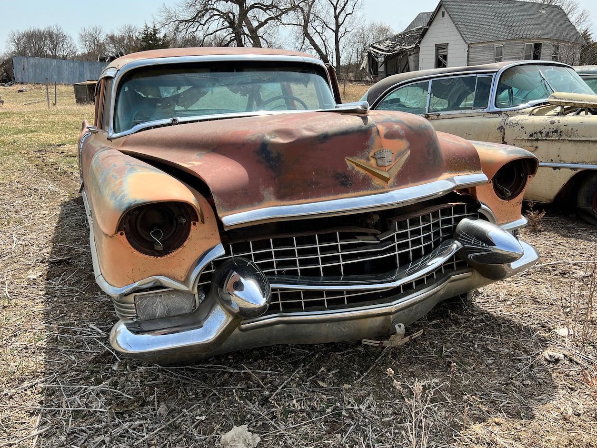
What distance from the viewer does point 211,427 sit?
200 centimetres

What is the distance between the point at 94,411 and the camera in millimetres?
2097

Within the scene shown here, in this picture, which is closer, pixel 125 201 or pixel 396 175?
pixel 125 201

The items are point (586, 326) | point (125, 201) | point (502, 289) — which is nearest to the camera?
point (125, 201)

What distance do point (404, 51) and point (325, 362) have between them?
30.0 m

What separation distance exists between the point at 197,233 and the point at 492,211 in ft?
5.14

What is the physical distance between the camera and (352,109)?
2.27 metres

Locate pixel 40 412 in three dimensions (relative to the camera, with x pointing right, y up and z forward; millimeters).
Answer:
(-1134, -827, 2109)

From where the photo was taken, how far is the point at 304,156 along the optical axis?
2061 mm

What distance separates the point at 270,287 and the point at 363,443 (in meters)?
0.72

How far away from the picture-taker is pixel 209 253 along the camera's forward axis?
6.24 feet

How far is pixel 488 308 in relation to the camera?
118 inches

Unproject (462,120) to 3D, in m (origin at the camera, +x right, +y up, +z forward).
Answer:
(1.77, 1.12, 5.18)

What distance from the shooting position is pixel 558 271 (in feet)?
11.7

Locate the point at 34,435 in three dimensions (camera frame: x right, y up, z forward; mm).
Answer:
(-1083, -868, 1970)

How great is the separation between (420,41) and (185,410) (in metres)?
29.2

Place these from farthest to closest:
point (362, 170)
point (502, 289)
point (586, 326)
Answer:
point (502, 289)
point (586, 326)
point (362, 170)

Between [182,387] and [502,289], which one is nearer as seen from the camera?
[182,387]

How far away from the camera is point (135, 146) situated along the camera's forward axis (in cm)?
253

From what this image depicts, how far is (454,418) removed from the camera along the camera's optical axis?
204 cm

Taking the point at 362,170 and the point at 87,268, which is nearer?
the point at 362,170

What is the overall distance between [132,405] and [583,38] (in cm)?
2961

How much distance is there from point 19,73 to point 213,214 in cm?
3546
